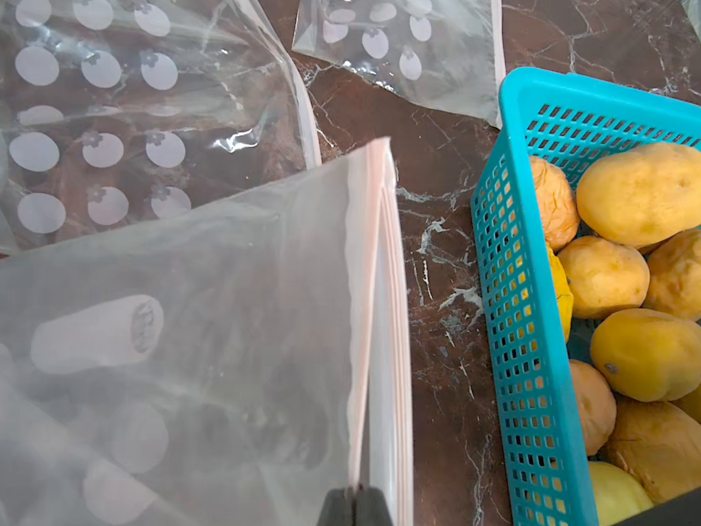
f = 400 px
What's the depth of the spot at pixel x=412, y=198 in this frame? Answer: approx. 0.353m
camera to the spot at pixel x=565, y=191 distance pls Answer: approx. 0.323m
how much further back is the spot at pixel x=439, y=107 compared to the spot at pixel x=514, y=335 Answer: approx. 0.111m
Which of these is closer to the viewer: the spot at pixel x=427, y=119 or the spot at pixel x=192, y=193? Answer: the spot at pixel x=192, y=193
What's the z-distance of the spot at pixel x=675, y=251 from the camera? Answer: approx. 0.333m
